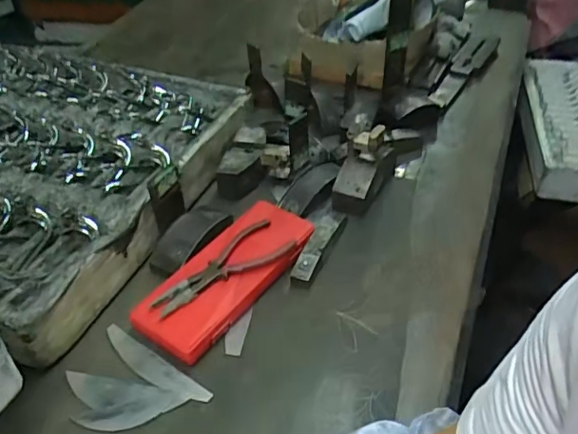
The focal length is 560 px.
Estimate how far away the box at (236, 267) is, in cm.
70.3
